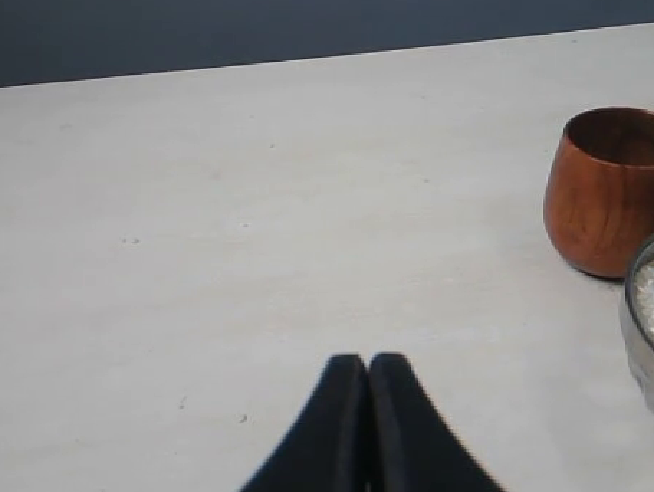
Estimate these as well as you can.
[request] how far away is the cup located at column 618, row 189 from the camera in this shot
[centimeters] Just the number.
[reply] 34.6
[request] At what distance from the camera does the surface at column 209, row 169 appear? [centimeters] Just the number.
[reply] 51.7
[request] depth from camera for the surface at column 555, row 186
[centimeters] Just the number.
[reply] 37.9
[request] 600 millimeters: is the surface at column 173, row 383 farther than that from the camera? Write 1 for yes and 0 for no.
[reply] 0
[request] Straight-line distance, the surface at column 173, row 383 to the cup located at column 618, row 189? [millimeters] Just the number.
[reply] 240
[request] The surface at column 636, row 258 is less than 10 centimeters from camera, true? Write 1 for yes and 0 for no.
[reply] 0
